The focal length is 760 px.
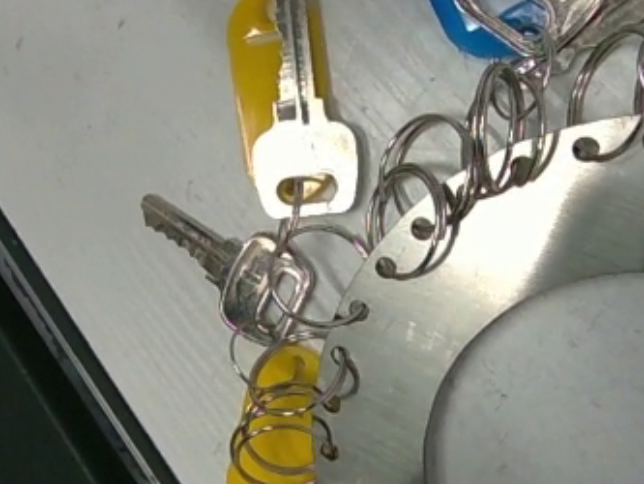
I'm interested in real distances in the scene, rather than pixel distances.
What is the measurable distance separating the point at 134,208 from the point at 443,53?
8.9cm

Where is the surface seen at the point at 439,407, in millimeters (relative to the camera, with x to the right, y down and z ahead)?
(24, 34, 158)

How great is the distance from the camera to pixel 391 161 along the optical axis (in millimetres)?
152

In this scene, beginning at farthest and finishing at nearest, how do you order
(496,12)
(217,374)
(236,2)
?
(217,374)
(236,2)
(496,12)

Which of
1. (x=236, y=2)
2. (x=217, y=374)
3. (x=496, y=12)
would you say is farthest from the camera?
(x=217, y=374)

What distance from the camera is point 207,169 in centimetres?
17.6

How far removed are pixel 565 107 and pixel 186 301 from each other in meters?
0.101

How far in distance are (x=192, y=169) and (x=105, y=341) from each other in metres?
0.059

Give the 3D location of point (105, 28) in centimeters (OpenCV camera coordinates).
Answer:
(-5.3, -5.2, 18.3)

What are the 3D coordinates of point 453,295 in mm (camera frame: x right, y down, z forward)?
(26, 11, 151)

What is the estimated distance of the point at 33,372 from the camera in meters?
0.217

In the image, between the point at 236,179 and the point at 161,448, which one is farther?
the point at 161,448

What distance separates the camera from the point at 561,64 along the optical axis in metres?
0.132

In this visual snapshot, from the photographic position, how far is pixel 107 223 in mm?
197

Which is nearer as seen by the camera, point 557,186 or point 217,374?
point 557,186

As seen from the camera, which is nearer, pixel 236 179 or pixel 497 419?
pixel 497 419

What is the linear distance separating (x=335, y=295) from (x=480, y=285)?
33 millimetres

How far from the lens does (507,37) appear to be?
0.439 feet

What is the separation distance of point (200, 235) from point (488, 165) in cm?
7.2

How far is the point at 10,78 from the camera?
0.670 feet

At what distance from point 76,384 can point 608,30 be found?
16.7cm

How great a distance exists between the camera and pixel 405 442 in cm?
16.2

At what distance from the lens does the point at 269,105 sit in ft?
0.515
